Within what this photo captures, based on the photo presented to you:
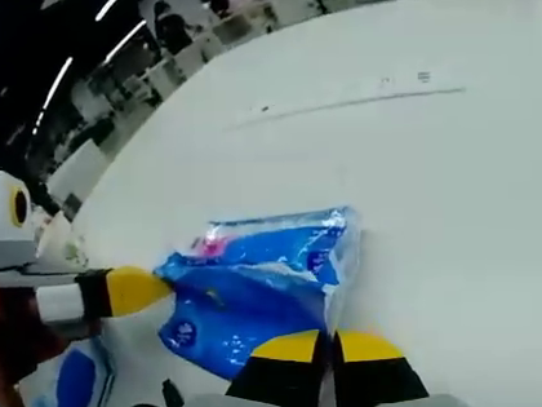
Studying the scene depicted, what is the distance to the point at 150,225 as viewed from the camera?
0.982 ft

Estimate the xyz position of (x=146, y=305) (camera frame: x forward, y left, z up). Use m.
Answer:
(0.153, 0.081, -0.063)

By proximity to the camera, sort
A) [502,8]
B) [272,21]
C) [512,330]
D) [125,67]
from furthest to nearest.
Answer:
[125,67] → [272,21] → [502,8] → [512,330]

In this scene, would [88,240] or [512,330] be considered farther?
[88,240]

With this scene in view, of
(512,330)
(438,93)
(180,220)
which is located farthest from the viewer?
(180,220)

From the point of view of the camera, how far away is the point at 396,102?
0.759ft

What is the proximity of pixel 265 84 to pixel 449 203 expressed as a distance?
364 mm

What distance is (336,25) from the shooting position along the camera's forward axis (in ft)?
1.769

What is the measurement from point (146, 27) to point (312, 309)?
527.6cm

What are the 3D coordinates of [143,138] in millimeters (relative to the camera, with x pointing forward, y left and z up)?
(589, 307, 148)

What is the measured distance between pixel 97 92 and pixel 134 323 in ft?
16.947

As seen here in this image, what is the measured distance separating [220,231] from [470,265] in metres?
0.156

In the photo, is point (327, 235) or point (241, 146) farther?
point (241, 146)

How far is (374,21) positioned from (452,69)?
332 millimetres

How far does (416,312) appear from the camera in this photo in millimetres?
114

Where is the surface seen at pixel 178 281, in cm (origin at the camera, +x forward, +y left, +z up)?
(15.5, 5.7, -4.6)

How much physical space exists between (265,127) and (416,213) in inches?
8.37

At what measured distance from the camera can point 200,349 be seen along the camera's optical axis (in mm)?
136

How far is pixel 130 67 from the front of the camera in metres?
3.984

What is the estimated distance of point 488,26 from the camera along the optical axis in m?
0.268

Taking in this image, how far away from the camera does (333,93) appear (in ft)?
0.969

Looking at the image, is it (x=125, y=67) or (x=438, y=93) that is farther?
(x=125, y=67)

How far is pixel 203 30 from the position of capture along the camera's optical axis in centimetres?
277.2
